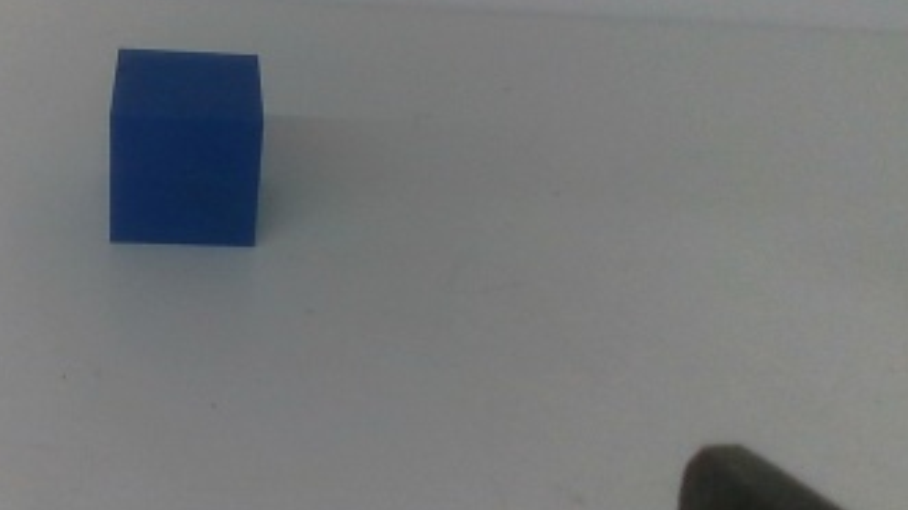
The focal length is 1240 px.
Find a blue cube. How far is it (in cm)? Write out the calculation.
Location: (187, 152)
Endpoints: (183, 242), (188, 53)
Span in the image = √((188 − 183)² + (242 − 53)²) = 189 px
Real span ≈ 6.8 cm
Distance from the camera = focal length × real span / span in the image = 1240 × 6.8 / 189 = 44.6 cm
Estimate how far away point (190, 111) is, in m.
0.410
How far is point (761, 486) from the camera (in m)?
0.106
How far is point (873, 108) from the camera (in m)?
0.568
